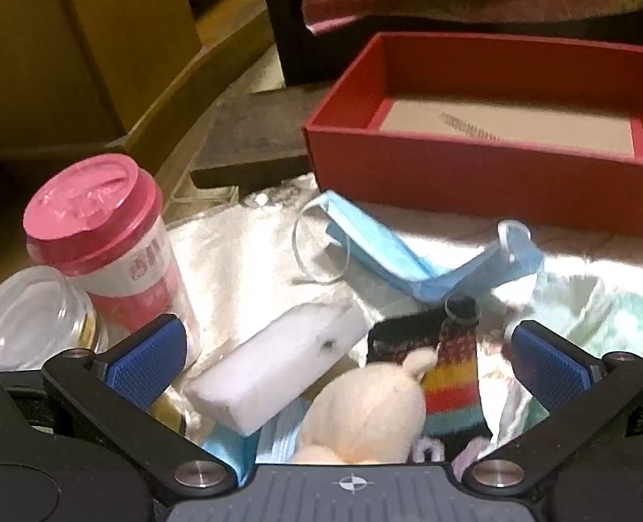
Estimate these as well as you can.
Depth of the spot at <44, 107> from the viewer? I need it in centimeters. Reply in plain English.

I'd estimate 79.2 cm.

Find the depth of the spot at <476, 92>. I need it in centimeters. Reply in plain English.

I'd say 47.6 cm.

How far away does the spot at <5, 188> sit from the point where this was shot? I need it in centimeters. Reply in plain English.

99.3 cm, roughly.

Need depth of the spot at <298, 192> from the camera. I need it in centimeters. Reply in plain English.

It's roughly 43.2 cm from the lens.

